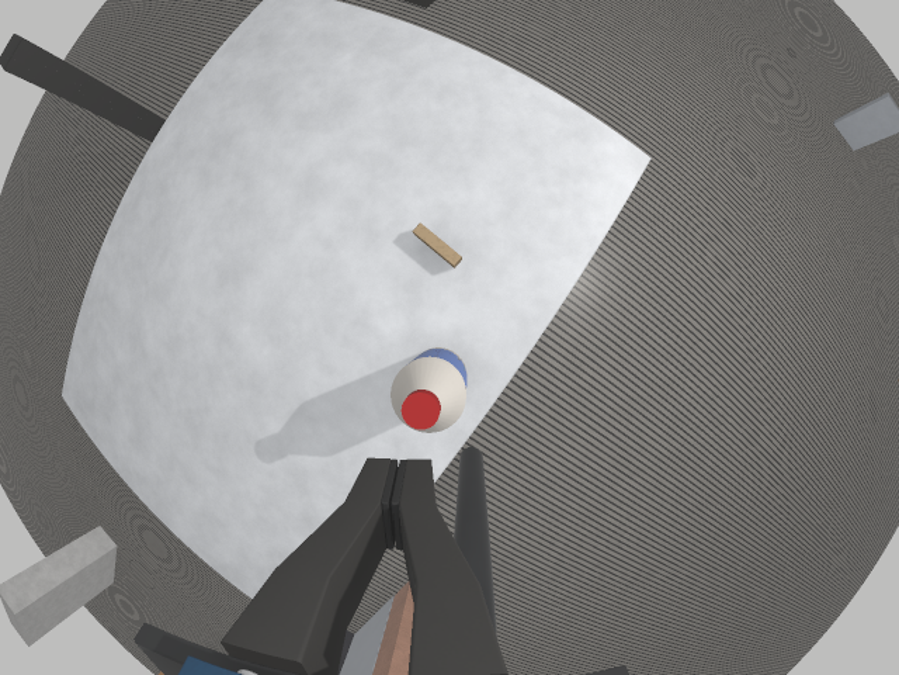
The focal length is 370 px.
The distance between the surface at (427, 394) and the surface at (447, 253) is 20.1 centimetres.
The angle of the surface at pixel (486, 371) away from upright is 90 degrees.
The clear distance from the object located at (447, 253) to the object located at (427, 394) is 9.8 centimetres.
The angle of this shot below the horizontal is 86 degrees.
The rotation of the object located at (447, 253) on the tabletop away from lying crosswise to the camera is 41 degrees.
